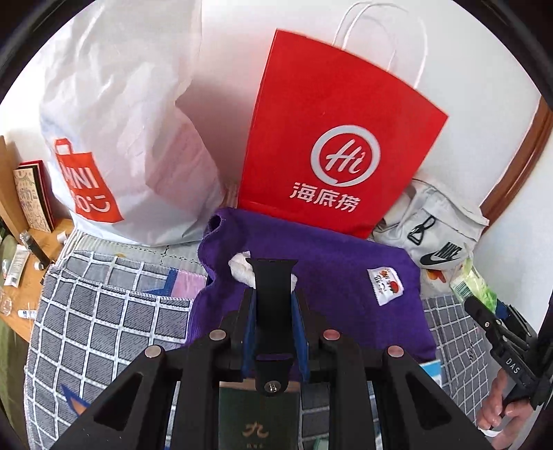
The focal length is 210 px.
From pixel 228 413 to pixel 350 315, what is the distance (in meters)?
0.209

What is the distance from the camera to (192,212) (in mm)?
236

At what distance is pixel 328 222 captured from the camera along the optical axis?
30.9cm

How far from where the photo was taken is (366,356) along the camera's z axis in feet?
0.215

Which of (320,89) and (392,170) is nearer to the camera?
(320,89)

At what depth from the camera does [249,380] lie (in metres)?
0.148

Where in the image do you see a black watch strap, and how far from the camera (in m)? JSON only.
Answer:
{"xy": [273, 294], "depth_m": 0.118}

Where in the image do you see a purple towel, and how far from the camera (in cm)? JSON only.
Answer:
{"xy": [328, 277], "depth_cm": 30.3}

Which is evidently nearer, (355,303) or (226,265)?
(226,265)

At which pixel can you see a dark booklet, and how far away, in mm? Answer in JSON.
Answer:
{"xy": [258, 415], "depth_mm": 128}

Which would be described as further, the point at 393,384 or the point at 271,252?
the point at 271,252

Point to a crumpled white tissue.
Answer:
[242,265]

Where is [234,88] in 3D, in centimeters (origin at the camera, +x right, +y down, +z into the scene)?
(-5.5, -21.6, 24.3)

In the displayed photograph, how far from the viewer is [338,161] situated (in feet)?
0.748

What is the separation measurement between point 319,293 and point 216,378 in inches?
9.49

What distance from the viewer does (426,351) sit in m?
0.223

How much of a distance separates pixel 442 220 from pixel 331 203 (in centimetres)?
22.8

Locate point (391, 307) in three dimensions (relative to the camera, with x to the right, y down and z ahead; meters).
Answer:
(0.195, 0.110, 0.299)

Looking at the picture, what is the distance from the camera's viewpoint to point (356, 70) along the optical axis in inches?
5.66

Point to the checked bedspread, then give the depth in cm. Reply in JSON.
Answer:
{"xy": [104, 329], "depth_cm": 17.4}

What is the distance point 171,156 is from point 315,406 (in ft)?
0.986

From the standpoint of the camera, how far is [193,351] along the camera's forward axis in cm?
6.3

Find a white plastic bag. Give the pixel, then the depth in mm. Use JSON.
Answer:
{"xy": [121, 138], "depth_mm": 114}
